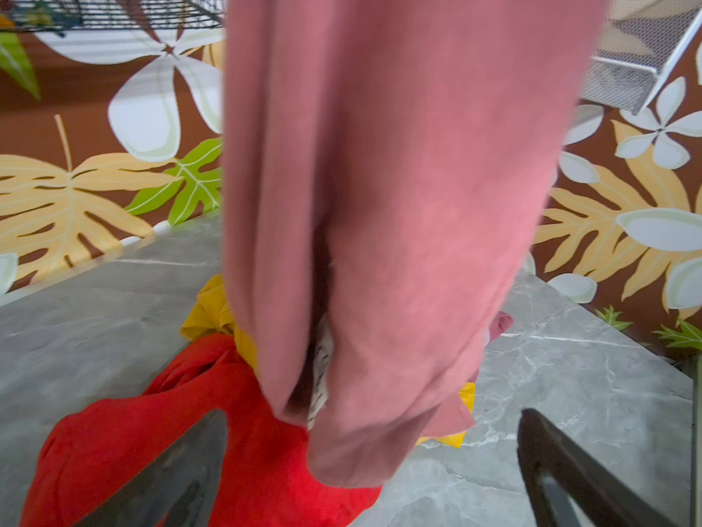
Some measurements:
What distance separates point [56, 211] from the camera (centimeters)? Answer in a sentence.
Answer:
From the lens, point [56, 211] is about 40.0 centimeters away.
What's the range from the camera to point [105, 64] (centimeters)? Answer in a sentence.
Answer:
Seen from the camera, point [105, 64] lies at a depth of 35.5 centimeters.
What distance is point [104, 22] from the camera at (centimeters)? Answer in a sentence.
Answer:
The depth at point [104, 22] is 33.6 centimeters.
depth from camera for point [88, 163]
[centimeters] Answer in a sentence.
Answer:
In this image, the depth of point [88, 163] is roughly 39.4 centimeters.
